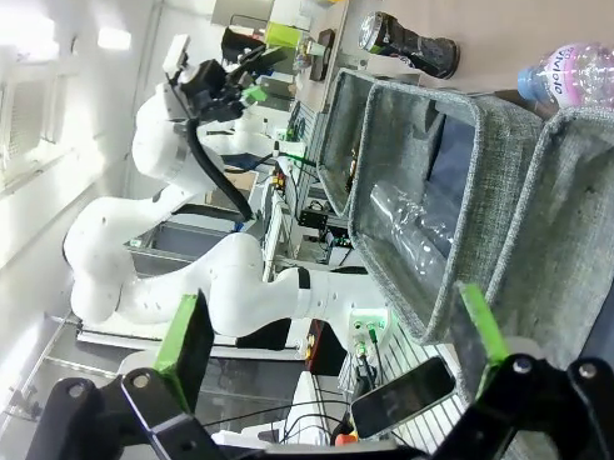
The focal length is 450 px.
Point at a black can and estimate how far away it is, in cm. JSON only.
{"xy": [383, 36], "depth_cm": 55.4}
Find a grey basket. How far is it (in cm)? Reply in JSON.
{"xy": [402, 128], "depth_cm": 60.9}
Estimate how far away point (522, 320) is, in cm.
31.1
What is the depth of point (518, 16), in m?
0.450
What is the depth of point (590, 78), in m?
0.274
